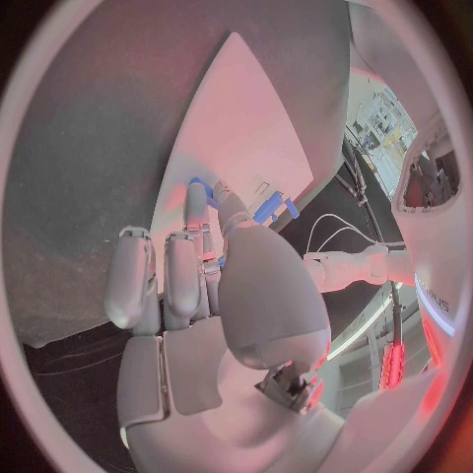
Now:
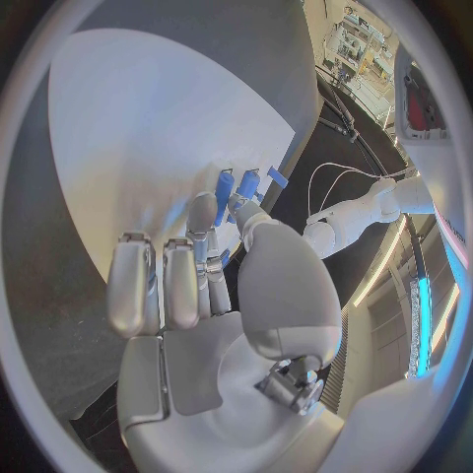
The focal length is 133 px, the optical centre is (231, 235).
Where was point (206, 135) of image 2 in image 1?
[266, 154]
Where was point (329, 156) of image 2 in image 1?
[336, 210]
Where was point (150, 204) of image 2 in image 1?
[220, 177]
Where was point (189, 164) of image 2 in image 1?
[250, 166]
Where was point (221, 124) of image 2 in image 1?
[275, 152]
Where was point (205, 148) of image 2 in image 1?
[262, 162]
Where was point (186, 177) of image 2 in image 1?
[245, 174]
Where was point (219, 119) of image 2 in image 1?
[276, 149]
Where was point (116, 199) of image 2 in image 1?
[209, 159]
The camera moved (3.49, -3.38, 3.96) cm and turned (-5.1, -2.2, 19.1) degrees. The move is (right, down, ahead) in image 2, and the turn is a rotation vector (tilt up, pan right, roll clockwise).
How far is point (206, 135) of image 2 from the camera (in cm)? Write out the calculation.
Same point in image 1: (266, 154)
Lens distortion: too large to triangulate
Depth: about 8.7 cm
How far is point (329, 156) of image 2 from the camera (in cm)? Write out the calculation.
Same point in image 1: (336, 210)
Lens distortion: too large to triangulate
Depth: about 55.3 cm
